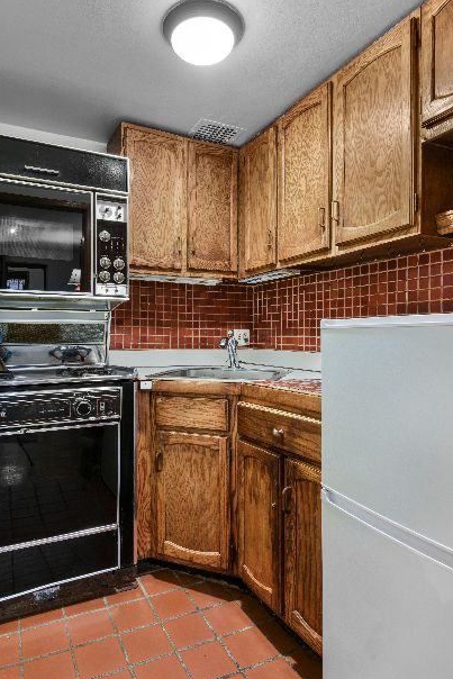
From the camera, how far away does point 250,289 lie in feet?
9.62

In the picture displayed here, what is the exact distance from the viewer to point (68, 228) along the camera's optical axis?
2.08m

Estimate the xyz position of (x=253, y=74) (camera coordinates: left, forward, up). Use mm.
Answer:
(-114, 1980, 1156)

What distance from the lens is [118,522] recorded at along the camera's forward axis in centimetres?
197

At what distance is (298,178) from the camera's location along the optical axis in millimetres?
2131

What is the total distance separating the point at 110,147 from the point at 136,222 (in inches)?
23.1

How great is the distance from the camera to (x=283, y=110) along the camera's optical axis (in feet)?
7.45

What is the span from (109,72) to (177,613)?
7.57 feet

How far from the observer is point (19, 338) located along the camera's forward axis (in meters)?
2.21

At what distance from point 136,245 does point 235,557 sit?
1582 mm

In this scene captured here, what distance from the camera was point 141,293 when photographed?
261 cm

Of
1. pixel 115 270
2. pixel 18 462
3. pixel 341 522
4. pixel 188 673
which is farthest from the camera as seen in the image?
pixel 115 270

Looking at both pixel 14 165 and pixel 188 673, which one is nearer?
pixel 188 673

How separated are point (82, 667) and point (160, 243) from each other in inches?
73.9

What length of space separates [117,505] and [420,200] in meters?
1.73

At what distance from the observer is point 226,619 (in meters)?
1.75

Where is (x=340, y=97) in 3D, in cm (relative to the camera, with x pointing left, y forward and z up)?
(-47, 189, 100)

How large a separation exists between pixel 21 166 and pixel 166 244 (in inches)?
30.8

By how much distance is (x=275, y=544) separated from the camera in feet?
5.42

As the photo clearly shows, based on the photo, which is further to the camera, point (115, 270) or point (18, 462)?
point (115, 270)

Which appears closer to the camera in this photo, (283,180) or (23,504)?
(23,504)

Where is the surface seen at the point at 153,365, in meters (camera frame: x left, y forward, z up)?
(0.44, 2.61, -0.16)

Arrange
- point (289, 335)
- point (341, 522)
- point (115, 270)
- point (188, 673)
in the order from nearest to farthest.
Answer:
1. point (341, 522)
2. point (188, 673)
3. point (115, 270)
4. point (289, 335)
